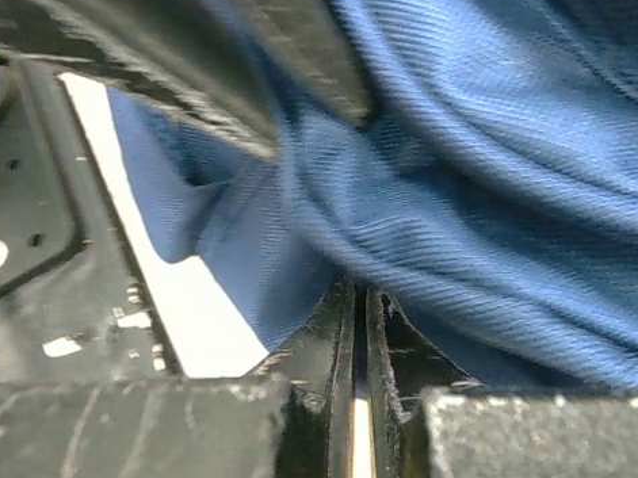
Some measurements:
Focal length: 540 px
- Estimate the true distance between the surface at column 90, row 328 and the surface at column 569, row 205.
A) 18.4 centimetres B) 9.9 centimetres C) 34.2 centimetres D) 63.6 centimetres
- A
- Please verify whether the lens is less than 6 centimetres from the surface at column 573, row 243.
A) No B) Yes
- A
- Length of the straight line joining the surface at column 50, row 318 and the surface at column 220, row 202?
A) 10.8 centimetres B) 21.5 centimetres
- A
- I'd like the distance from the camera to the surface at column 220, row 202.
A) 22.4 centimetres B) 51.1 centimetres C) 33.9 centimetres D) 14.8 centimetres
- D
